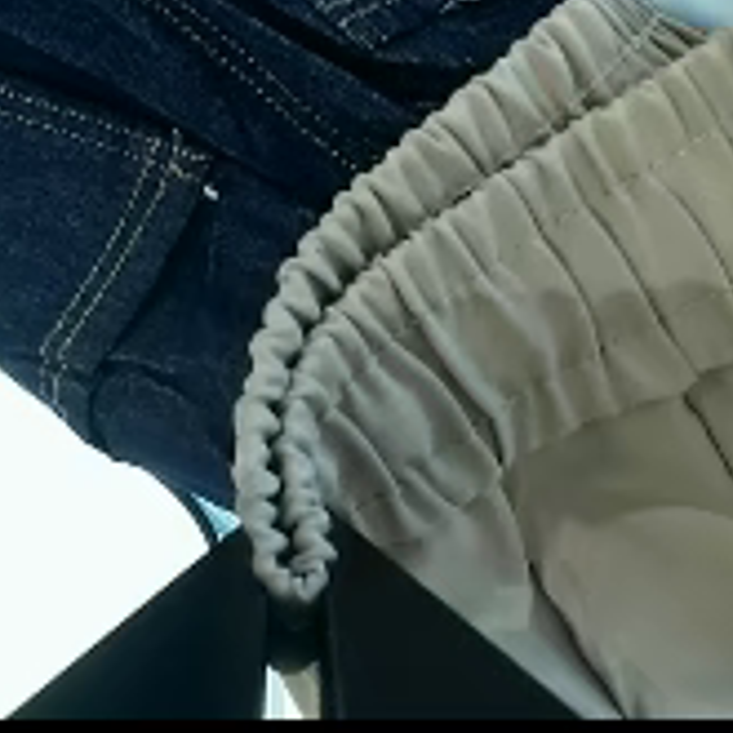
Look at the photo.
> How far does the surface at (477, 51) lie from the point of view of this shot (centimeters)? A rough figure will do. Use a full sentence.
The surface at (477, 51) has a depth from the camera of 29 centimeters.
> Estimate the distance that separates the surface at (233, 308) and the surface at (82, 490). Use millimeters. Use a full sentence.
The surface at (82, 490) lies at a distance from the surface at (233, 308) of about 96 millimeters.
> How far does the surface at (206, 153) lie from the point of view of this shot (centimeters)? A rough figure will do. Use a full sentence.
The surface at (206, 153) has a depth from the camera of 30 centimeters.
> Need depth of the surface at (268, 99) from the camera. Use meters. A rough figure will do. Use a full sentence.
Measured from the camera, the surface at (268, 99) is 0.29 meters away.
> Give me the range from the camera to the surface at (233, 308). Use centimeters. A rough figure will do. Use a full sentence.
The z-distance from the camera to the surface at (233, 308) is 29 centimeters.
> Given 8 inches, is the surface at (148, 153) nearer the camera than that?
no
